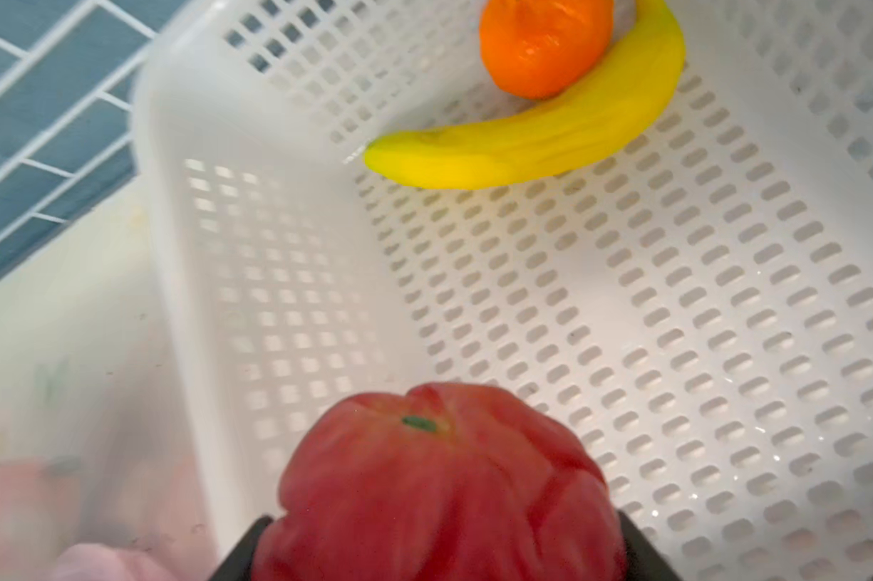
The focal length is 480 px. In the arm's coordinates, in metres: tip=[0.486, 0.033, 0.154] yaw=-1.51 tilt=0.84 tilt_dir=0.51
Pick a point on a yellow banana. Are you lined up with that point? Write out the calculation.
Yellow banana: at (529, 127)
Where the gripper would land if lowered straight down: (428, 537)
Error right in the image ≈ 0.005 m
Error up in the image ≈ 0.130 m
Image right, in the arm's axes = (cos(yaw), sin(yaw)) = (cos(-1.51), sin(-1.51)) = (0.061, -0.998)
Image up, in the arm's axes = (-sin(yaw), cos(yaw)) = (0.998, 0.061)
Move = error right × image right + error up × image up = 0.005 × (0.061, -0.998) + 0.130 × (0.998, 0.061) = (0.130, 0.003) m
New position = tip + move = (0.486, 0.033) + (0.130, 0.003) = (0.616, 0.036) m
Length of the move = √(0.130² + 0.003²) = 0.130 m
Lined up (within 0.02 m)? 0.130 ≥ 0.02, so no
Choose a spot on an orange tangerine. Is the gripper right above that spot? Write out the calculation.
Orange tangerine: at (545, 21)
Where the gripper would land if lowered straight down: (428, 537)
Error right in the image ≈ 0.016 m
Error up in the image ≈ 0.168 m
Image right, in the arm's axes = (cos(yaw), sin(yaw)) = (cos(-1.51), sin(-1.51)) = (0.061, -0.998)
Image up, in the arm's axes = (-sin(yaw), cos(yaw)) = (0.998, 0.061)
Move = error right × image right + error up × image up = 0.016 × (0.061, -0.998) + 0.168 × (0.998, 0.061) = (0.169, -0.006) m
New position = tip + move = (0.486, 0.033) + (0.169, -0.006) = (0.655, 0.027) m
Length of the move = √(0.169² + (-0.006)²) = 0.169 m
Lined up (within 0.02 m)? 0.169 ≥ 0.02, so no
